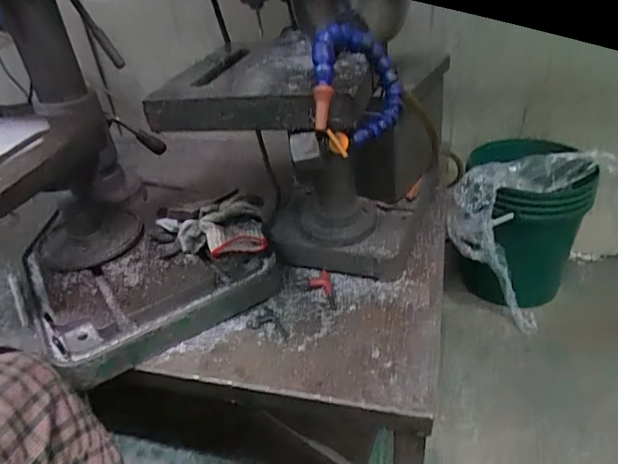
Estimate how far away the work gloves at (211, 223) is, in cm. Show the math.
Endpoints: (161, 228), (258, 207)
Real size ≈ 15.6 cm
Apparent size = √((258 − 161)² + (228 − 207)²) = 99 px
Focal length ≈ 460 px
Depth = focal length × real size ÷ apparent size = 460 × 15.6 ÷ 99 = 72.5 cm
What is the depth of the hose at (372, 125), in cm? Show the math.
Endpoints: (341, 23), (346, 157)
Real size ≈ 11.2 cm
Apparent size = √((346 − 341)² + (157 − 23)²) = 134 px
Depth = focal length × real size ÷ apparent size = 460 × 11.2 ÷ 134 = 38.4 cm
